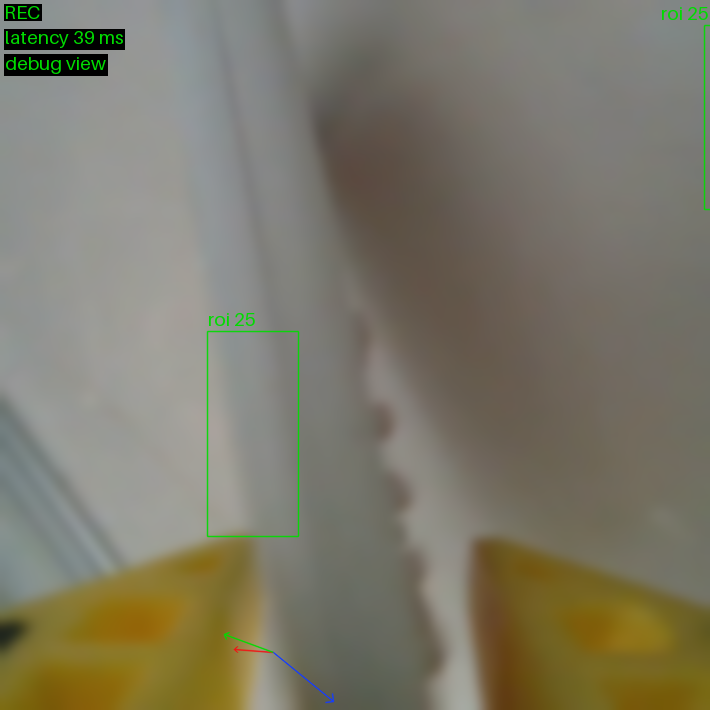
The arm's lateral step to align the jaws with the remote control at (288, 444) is 11 mm to the left.
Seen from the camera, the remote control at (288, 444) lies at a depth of 80 mm.
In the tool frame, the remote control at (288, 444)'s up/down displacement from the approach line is 25 mm up.
